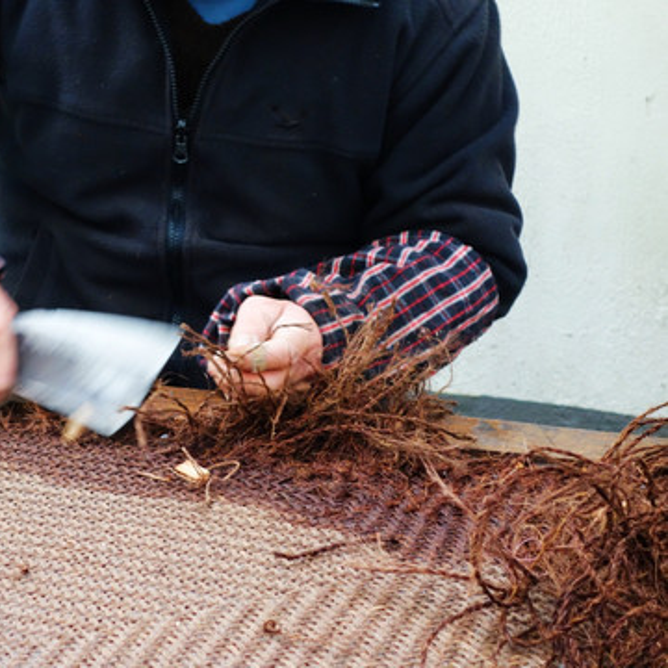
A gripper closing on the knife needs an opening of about 0.09 m.
